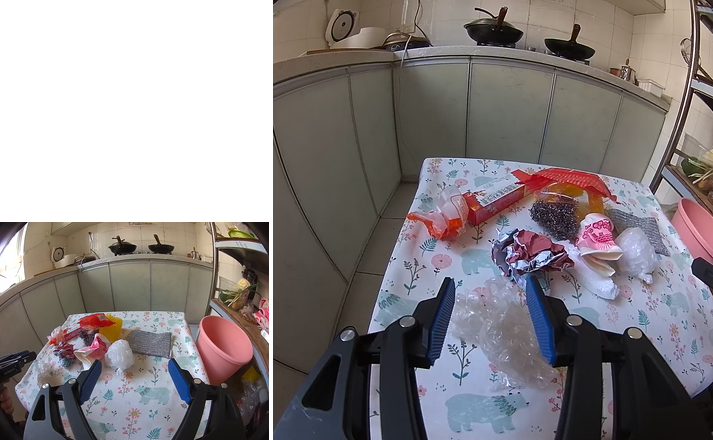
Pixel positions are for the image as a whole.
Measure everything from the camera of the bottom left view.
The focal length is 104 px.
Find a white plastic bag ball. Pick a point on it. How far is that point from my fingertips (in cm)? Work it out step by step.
Where the fingertips would meet: pixel (135, 361), depth ≈ 12.9 cm
White plastic bag ball: pixel (120, 355), depth ≈ 19.2 cm
Forward = object depth - fingertip depth = 19.2 - 12.9 = 6.3 cm
Right of the fingertips ≈ -2.8 cm
Down from the fingertips ≈ 0.7 cm
Total distance = √(forward² + right² + down²) = √(6.3² + (-2.8)² + 0.7²) = 6.9 cm
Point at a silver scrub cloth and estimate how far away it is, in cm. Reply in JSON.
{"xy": [151, 342], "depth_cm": 27.0}
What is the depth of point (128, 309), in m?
1.119
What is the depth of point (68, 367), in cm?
21.6
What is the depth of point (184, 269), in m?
0.784
